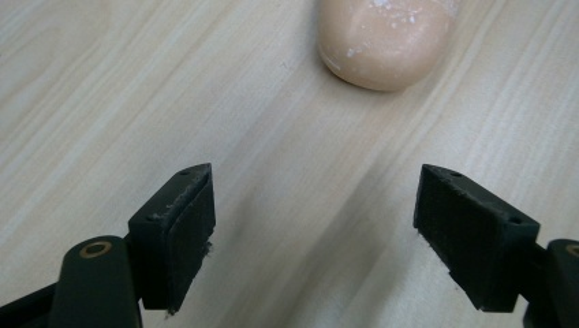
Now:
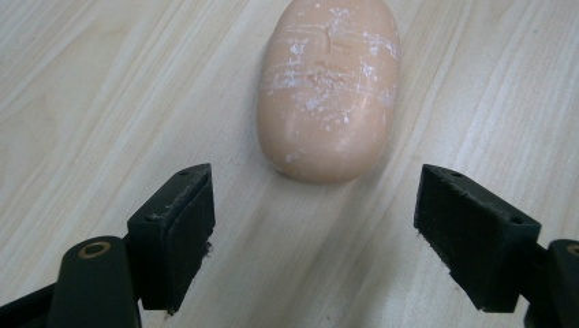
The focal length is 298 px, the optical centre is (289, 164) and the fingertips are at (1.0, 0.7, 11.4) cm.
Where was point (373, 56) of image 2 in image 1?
out of view
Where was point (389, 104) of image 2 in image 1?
[452, 15]
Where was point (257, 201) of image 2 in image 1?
[306, 103]
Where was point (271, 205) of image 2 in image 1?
[319, 109]
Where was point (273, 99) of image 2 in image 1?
out of view
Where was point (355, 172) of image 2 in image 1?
[413, 74]
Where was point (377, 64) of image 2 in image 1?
out of view
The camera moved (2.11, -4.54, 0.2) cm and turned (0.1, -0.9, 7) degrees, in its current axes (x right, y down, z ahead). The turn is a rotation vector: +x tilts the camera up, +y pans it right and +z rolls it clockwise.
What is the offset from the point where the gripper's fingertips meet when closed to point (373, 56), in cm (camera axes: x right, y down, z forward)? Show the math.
In image 1: out of view, so can't triangulate
Estimated depth ≈ 12.0 cm
Right of the camera = (x - centre x) × depth / focal length = (373 - 289) × 12.0 / 298 = 3.4 cm
Down from the camera = (y - centre y) × depth / focal length = (56 - 164) × 12.0 / 298 = -4.3 cm
Offset = (right, down, depth) - fingertips = (3.4, -4.3, 12.0) - (1.0, 0.7, 11.4) = (2.4, -5.0, 0.6) cm
Would the fingertips close on that exact spot? no
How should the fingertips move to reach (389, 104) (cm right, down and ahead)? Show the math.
In image 1: (452, 15)
Lens distortion: small
With the camera's turn undone = (452, 15) rotated by (-0.1, 0.9, -7) degrees = (438, -5)
Parallax in y = -5 - 104 = -109 px
Pixels from centre = -5 - 164 = -169 px
Depth = (focal length × move down - pixels from centre × move ahead) / parallax = (298 × (-4.54) - (-169) × 0.2) / (-109) = (-1352.92 - (-33.8)) / (-109) = -1319.12 / (-109) = 12.1 cm
Right of the camera = (x - centre x) × depth / focal length = (389 - 289) × 12.1 / 298 = 4.1 cm
Down from the camera = (y - centre y) × depth / focal length = (104 - 164) × 12.1 / 298 = -2.4 cm
Offset = (right, down, depth) - fingertips = (4.1, -2.4, 12.1) - (1.0, 0.7, 11.4) = (3.1, -3.1, 0.7) cm
Would the fingertips close on that exact spot? no
